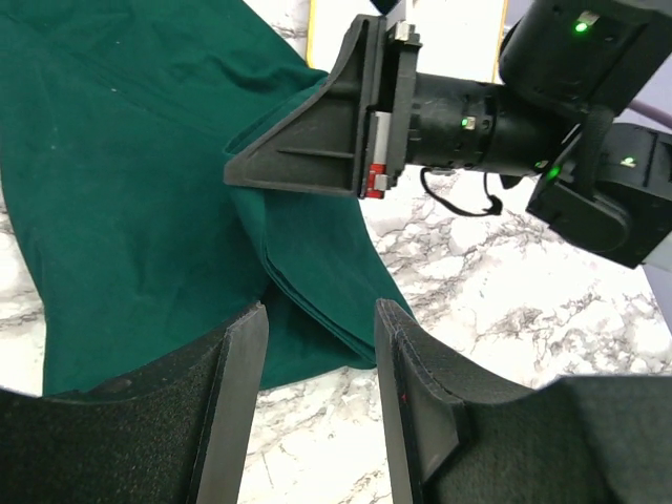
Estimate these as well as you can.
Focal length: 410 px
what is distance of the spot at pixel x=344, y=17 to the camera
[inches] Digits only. 19.2
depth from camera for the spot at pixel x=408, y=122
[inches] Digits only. 9.0
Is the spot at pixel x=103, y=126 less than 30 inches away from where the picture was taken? Yes.
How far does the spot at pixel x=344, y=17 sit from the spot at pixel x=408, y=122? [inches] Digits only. 13.2
